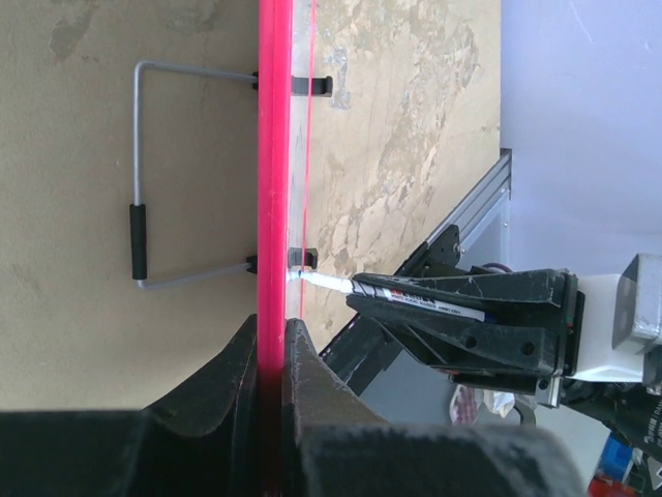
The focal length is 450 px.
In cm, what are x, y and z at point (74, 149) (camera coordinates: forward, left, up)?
(25.5, 15.4, 5.9)

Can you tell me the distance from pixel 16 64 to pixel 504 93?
26.41 inches

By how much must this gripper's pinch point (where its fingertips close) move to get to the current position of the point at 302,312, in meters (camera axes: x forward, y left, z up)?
(0.315, 0.012, -0.041)

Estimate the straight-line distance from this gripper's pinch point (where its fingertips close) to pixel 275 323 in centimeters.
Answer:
5.0

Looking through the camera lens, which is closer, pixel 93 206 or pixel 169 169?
pixel 93 206

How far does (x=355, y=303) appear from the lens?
296 mm

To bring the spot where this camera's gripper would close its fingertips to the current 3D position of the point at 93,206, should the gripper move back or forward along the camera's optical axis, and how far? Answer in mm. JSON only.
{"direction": "forward", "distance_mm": 124}

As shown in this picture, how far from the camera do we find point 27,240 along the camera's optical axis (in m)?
0.246

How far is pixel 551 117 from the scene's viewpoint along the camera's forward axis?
0.693 m

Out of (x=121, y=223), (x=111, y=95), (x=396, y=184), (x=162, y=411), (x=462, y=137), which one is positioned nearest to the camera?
(x=162, y=411)

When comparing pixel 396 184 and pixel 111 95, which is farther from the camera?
pixel 396 184

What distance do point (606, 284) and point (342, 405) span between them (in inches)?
9.02

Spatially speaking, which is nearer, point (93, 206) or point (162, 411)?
point (162, 411)

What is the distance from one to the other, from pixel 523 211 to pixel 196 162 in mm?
668

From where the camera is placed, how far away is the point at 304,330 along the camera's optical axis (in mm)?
129

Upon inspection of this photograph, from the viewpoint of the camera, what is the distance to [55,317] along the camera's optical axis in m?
0.269

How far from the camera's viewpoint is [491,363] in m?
0.273

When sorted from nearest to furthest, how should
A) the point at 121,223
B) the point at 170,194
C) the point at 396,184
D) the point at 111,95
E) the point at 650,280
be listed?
the point at 650,280
the point at 111,95
the point at 121,223
the point at 170,194
the point at 396,184

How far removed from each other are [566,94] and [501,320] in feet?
1.699

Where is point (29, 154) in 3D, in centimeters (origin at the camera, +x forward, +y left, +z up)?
(23.7, 17.0, 5.3)

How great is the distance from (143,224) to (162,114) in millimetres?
76

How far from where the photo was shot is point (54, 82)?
23.8 centimetres

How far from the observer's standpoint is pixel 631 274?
0.753ft

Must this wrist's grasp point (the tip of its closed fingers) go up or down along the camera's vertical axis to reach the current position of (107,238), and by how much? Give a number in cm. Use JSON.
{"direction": "up", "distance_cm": 3.2}

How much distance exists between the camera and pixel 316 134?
41.2 centimetres

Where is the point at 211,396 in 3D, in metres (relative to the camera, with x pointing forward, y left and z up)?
(0.081, 0.022, -0.027)

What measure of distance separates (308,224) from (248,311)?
10.2 centimetres
